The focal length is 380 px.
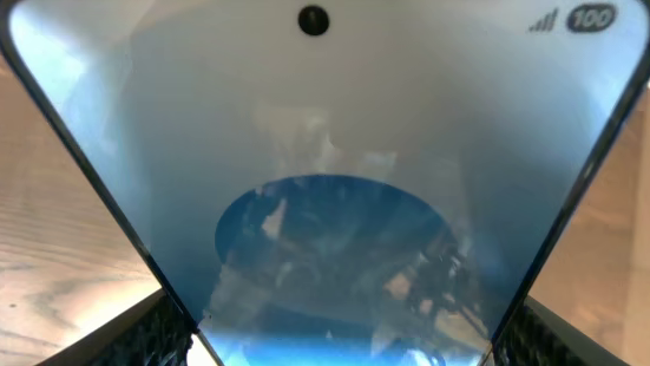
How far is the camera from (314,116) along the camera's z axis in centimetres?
6.0

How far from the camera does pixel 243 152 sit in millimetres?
65

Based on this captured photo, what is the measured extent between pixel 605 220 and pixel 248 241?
899mm

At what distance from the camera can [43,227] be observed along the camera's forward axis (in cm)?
40.8

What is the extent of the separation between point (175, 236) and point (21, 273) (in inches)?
17.05

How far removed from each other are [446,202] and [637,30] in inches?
1.44

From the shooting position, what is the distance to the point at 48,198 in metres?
0.410

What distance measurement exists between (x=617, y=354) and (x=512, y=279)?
94.8 cm

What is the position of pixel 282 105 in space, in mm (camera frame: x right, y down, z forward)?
(-6, -12, 60)

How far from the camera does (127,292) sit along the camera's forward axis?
1.435 ft

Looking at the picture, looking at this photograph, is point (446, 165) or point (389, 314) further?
point (389, 314)

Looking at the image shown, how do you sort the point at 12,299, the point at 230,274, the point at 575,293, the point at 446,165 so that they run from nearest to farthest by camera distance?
the point at 446,165 < the point at 230,274 < the point at 12,299 < the point at 575,293

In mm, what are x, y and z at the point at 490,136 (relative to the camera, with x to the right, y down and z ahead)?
(26, -7, 58)

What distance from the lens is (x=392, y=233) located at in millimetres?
73

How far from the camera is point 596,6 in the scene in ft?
0.150

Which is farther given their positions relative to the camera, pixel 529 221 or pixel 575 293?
pixel 575 293

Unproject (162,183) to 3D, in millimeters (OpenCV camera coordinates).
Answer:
(-29, 0, 70)

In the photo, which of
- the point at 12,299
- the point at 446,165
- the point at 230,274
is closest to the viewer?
the point at 446,165

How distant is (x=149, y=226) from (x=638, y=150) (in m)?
1.036

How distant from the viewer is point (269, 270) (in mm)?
82

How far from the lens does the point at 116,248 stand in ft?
1.421
